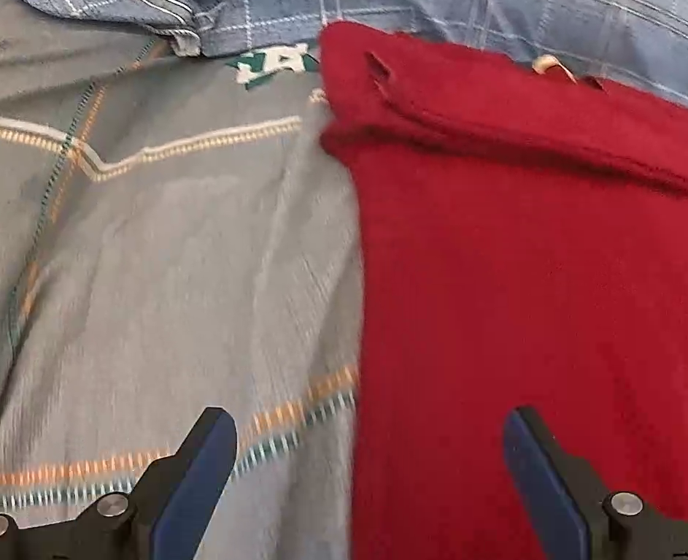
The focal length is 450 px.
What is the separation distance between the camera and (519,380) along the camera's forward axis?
15.1cm

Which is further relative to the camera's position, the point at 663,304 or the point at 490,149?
the point at 490,149

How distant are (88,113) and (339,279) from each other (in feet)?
0.683

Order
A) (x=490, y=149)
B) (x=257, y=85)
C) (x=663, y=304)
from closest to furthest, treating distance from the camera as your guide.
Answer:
(x=663, y=304) → (x=490, y=149) → (x=257, y=85)

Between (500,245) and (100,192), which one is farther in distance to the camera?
(100,192)

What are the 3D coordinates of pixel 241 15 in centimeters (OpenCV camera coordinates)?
(-10.0, -25.1, 36.7)

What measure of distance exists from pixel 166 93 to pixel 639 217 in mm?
345

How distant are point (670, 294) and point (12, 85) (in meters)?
0.382

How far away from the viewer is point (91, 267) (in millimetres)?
192

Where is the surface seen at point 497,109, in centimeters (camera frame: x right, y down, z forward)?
(8.7, -9.8, 23.4)

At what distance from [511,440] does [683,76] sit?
0.507 metres

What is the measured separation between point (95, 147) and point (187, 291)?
0.144 metres

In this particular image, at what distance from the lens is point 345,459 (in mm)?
140

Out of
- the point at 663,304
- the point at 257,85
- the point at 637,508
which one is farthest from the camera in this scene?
the point at 257,85

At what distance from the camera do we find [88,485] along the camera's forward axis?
0.137 m

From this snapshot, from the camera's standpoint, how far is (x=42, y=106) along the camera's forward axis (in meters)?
0.213

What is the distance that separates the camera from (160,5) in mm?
311

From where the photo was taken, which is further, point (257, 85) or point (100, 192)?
point (257, 85)

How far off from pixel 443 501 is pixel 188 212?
0.174 m

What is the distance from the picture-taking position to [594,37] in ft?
1.166

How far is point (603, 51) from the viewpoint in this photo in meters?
0.365

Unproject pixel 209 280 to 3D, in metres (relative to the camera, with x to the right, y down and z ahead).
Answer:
(-0.058, 0.000, 0.187)

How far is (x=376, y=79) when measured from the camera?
237mm
